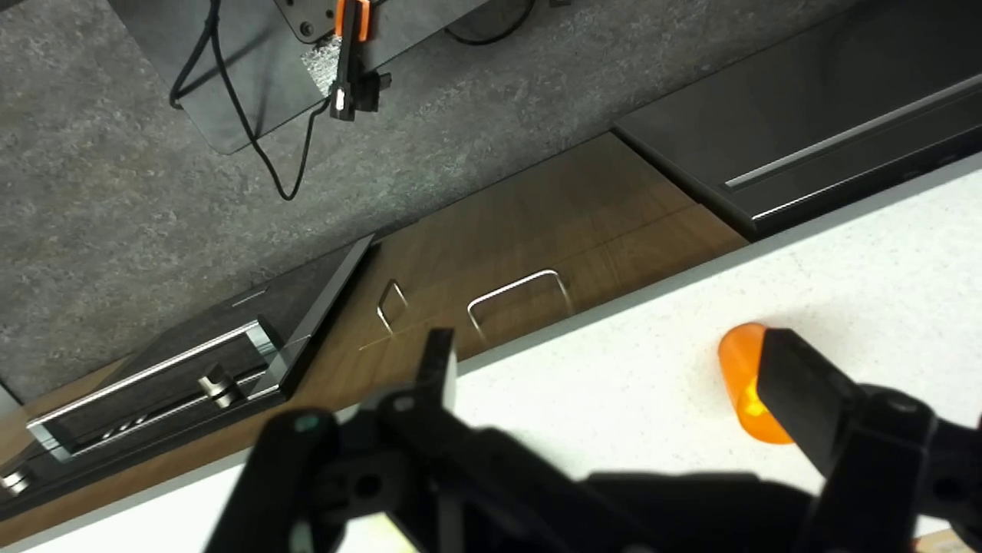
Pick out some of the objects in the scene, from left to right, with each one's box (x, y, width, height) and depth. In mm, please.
wooden cabinet: [0, 134, 746, 411], 729 mm
black dishwasher: [615, 0, 367, 239], 627 mm

